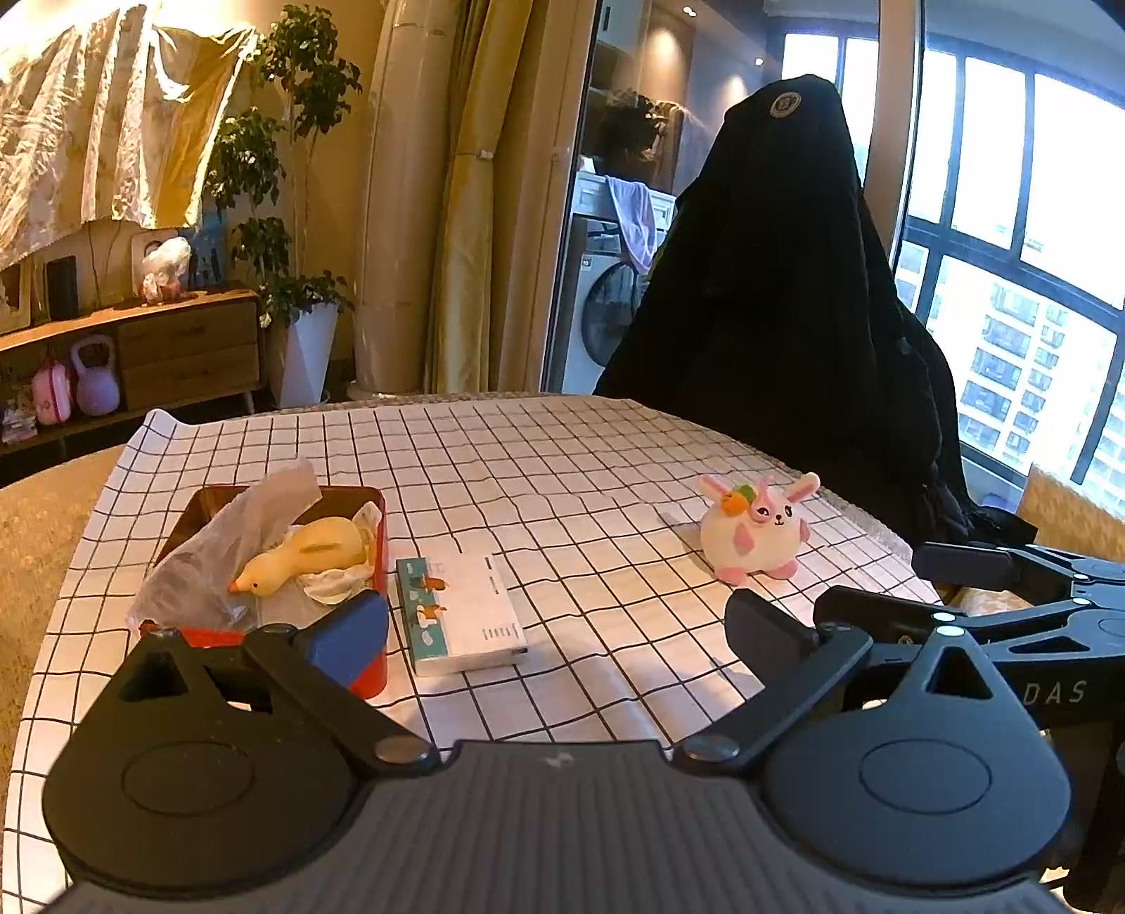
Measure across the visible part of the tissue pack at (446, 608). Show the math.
True size: about 8.5 cm
Edges: (401, 616), (509, 597)
Size in pixels = sqrt((509 - 401)^2 + (616 - 597)^2) = 110 px
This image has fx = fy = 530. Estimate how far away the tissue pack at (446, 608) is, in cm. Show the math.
Depth = focal length * true size / size in pixels = 530 * 8.5 / 110 = 41.0 cm
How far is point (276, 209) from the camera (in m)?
1.524
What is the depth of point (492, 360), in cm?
190.4
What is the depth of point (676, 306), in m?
0.981
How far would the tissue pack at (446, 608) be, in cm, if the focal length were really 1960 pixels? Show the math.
Depth = focal length * true size / size in pixels = 1960 * 8.5 / 110 = 151.5 cm
